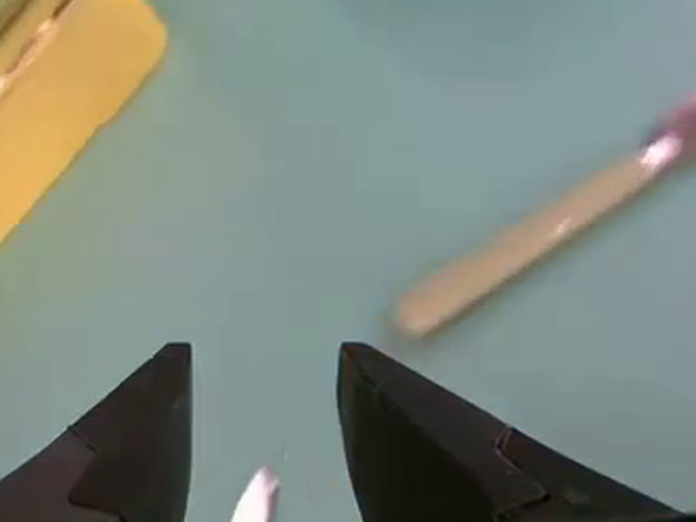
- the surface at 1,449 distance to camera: 315 mm
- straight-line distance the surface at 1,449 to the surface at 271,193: 187 mm
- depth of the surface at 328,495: 250 mm
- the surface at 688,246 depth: 236 mm
